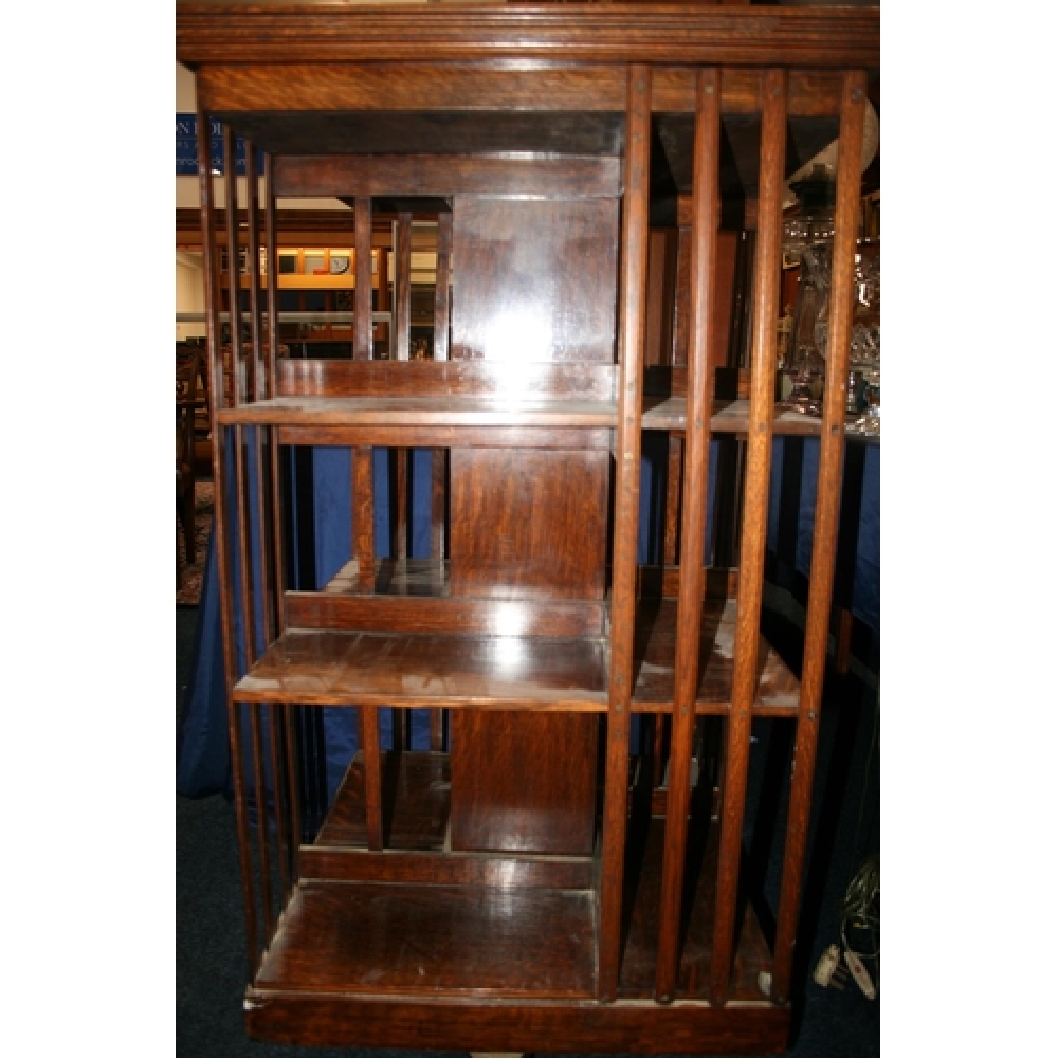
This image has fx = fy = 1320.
Question: Work out how far the bottom shelf located at 491,949 is from the camera's viewpoint.
Answer: Around 149 cm.

Question: What's the straight distance from the bottom shelf located at 491,949 over to the vertical wooden slat located at 625,530?
Answer: Just about 53 cm.

Question: Tell me the distance from the viewpoint to the middle shelf located at 494,657.
Answer: I'd say 147 cm.

Question: How long is the bottom shelf located at 491,949, measured along its longest visible side?
Answer: My estimate is 55 cm.

